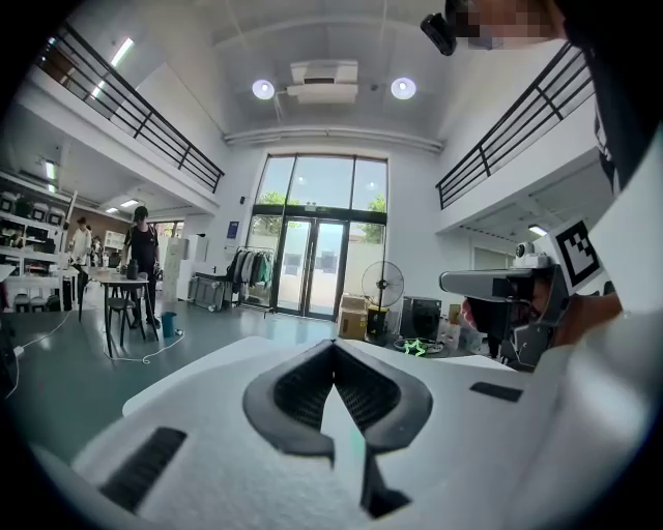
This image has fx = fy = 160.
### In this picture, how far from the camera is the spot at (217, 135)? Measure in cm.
Roughly 324.3 cm.

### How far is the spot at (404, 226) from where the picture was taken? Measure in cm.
I'd estimate 360.7 cm.

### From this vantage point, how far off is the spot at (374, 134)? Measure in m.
It's roughly 3.466 m from the lens.

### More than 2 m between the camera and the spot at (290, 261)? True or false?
true

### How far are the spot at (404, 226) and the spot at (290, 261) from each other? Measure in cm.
My estimate is 302.8 cm.

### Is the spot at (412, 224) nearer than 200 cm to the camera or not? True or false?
false

